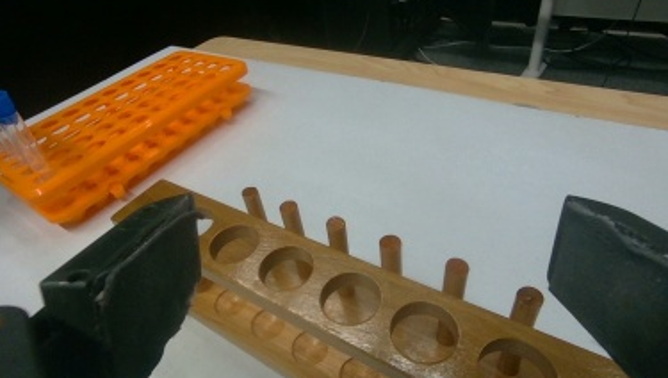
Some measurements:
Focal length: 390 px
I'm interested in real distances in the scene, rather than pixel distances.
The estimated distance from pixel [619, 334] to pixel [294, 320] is 0.104 meters.
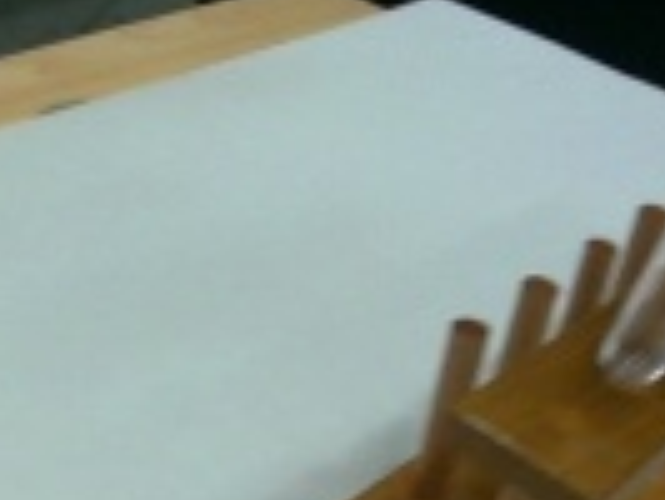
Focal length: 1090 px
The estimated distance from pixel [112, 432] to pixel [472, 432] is 0.138 meters.
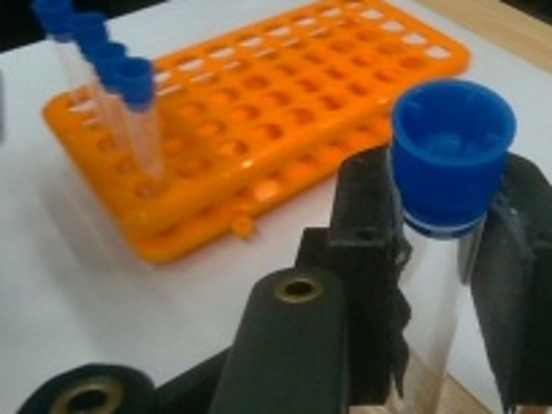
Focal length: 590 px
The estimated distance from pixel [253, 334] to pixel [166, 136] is 0.282 meters.
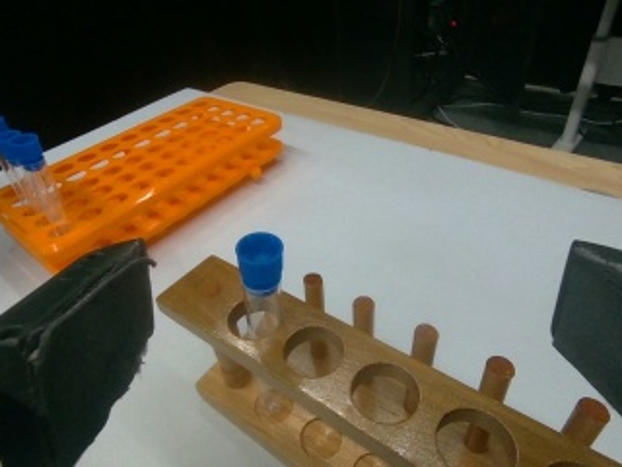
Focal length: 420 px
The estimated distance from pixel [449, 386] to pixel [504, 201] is 0.257 meters.
